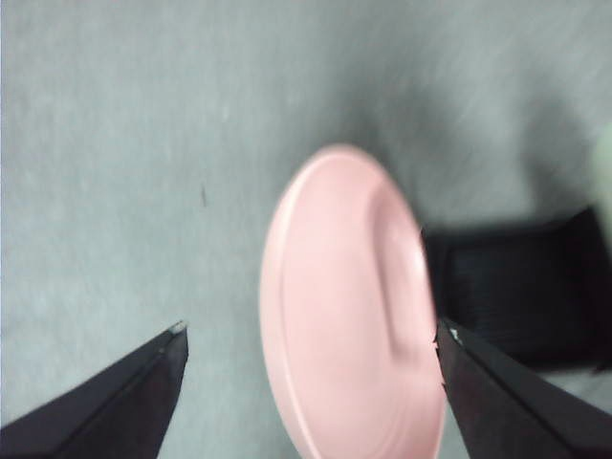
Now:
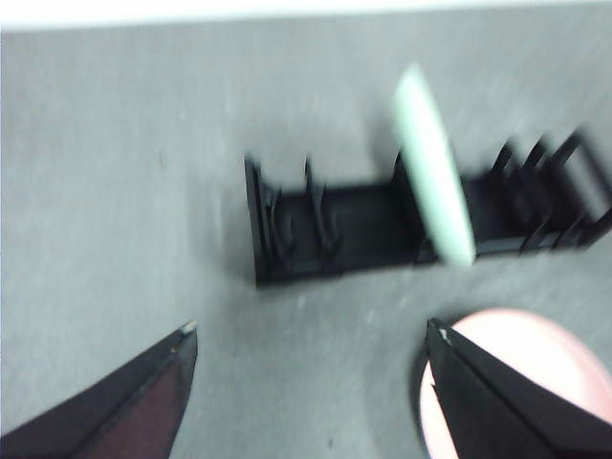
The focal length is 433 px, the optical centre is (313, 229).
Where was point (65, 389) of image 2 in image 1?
out of view
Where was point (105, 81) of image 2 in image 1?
[119, 63]
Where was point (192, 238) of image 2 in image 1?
[251, 323]
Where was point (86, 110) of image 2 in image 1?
[100, 116]
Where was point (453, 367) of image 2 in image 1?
on the gripper
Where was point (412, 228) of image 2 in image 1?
[589, 325]
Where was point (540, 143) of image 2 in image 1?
out of view
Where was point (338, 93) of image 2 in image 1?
[464, 43]
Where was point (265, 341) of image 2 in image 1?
out of view
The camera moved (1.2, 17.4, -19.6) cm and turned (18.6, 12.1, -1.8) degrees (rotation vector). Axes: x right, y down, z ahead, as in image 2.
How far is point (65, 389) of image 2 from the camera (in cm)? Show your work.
Same point in image 1: out of view, so can't triangulate
Estimated depth ≈ 40.4 cm
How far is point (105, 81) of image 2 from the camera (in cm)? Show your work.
Same point in image 1: (119, 63)
Lens distortion: small
With the camera's turn undone = (119, 63) rotated by (-18.6, -12.1, 1.8) degrees = (19, 193)
Parallax in y = 193 - 81 = 112 px
Pixels from centre = 193 - 229 = -36 px
Depth = (focal length · move down - pixels from centre · move ahead) / parallax = (433 · 17.4 - (-36) · (-19.6)) / 112 = (7534.2 - 705.6) / 112 = 6828.6 / 112 = 61.0 cm
